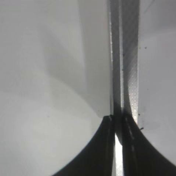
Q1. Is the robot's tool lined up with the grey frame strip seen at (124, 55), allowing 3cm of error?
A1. no

